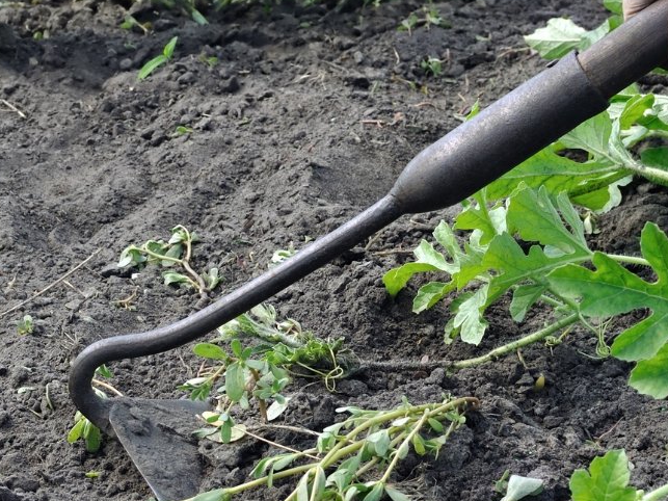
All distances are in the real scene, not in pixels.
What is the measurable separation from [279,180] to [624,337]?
119 centimetres

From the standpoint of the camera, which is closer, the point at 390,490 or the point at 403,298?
the point at 390,490

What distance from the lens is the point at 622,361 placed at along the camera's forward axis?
8.22 feet

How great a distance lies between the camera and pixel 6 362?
8.35ft

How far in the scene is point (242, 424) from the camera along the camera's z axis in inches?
93.0

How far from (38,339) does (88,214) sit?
501 mm

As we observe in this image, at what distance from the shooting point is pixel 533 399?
247 centimetres

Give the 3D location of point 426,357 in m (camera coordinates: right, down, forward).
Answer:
(0.17, 0.19, 2.56)

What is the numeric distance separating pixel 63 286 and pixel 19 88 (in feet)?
3.00

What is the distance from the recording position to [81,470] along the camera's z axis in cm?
235

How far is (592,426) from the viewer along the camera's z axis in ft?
7.89

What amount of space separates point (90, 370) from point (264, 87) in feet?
4.20

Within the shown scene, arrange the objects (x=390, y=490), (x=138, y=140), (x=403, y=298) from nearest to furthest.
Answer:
(x=390, y=490) < (x=403, y=298) < (x=138, y=140)

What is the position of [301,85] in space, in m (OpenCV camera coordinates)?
(-0.08, -0.40, 3.44)

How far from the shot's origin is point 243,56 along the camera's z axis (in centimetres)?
357

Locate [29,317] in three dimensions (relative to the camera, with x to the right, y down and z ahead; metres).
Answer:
(-0.59, 0.13, 2.66)

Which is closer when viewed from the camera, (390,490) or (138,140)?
(390,490)

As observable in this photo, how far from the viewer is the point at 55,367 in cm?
253

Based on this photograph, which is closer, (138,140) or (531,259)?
(531,259)

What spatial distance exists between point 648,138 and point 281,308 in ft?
3.03

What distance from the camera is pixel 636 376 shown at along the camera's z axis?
1.92 metres

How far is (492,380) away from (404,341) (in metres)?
0.20

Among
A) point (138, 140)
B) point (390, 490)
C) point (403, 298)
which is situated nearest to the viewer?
point (390, 490)
